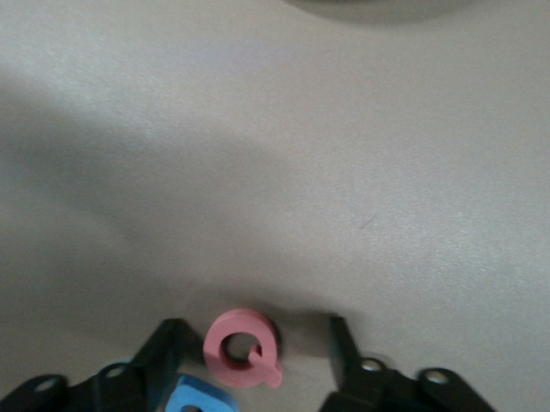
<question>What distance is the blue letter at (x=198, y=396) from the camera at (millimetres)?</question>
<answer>Approx. 145 millimetres.</answer>
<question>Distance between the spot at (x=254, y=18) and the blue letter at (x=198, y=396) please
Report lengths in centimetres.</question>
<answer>Approx. 17.0 centimetres.</answer>
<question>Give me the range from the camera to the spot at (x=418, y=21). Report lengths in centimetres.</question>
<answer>Approx. 15.0 centimetres.</answer>
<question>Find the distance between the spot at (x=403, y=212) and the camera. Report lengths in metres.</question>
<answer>Approx. 0.152 metres.</answer>
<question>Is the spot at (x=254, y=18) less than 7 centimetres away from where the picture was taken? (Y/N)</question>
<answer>N.</answer>
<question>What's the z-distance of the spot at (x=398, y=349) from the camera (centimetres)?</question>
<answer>Approx. 15.3 centimetres.</answer>
